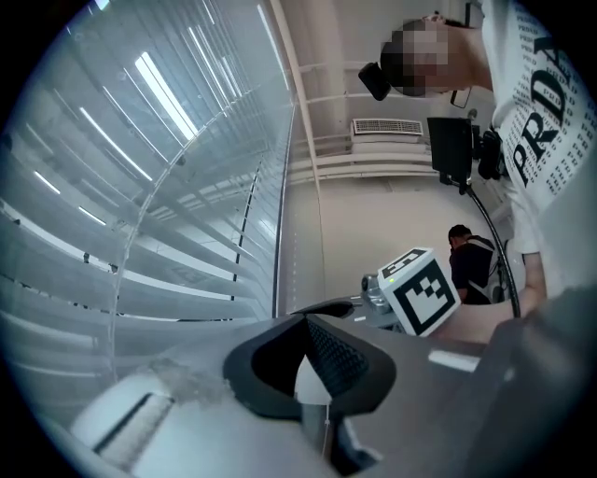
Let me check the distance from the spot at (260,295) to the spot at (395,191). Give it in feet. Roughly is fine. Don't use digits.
seven feet
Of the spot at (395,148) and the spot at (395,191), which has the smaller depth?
the spot at (395,148)
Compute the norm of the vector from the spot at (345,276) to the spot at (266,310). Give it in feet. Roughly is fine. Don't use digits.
four feet
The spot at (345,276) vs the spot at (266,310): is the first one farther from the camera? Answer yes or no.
yes
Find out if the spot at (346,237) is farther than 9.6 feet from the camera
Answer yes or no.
no
